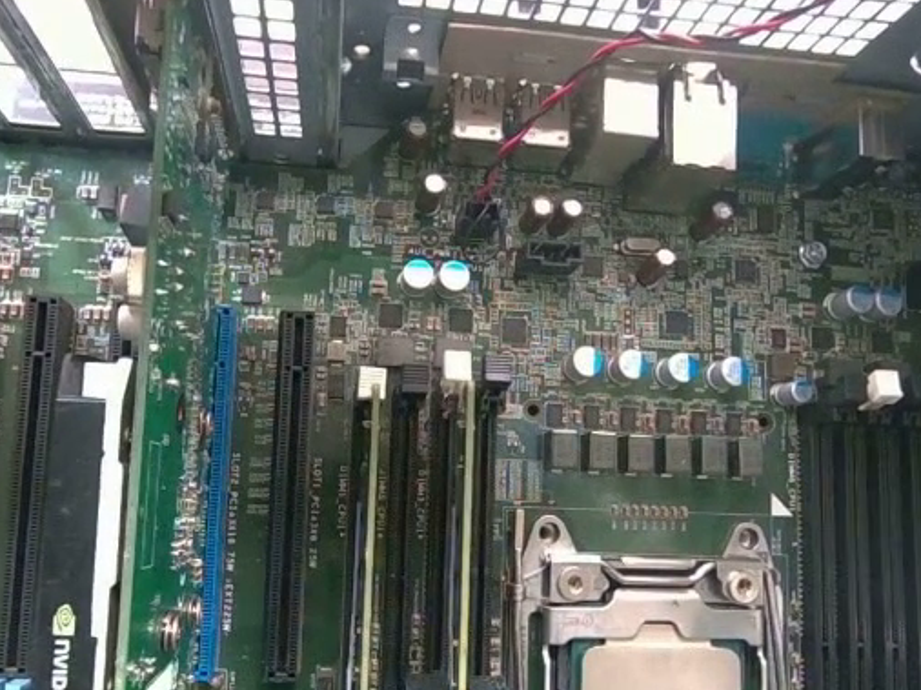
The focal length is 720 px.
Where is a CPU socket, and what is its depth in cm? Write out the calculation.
Pixel: (657, 659)
Endpoints: (516, 653), (785, 663)
Size in the image = sqrt((785 - 516)**2 + (663 - 653)**2) = 269 px
Physical size ~ 7.4 cm
Depth = focal length * physical size / size in the image = 720 * 7.4 / 269 = 19.8 cm
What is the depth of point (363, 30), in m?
0.165
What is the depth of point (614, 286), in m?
0.199
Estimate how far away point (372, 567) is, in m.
0.174
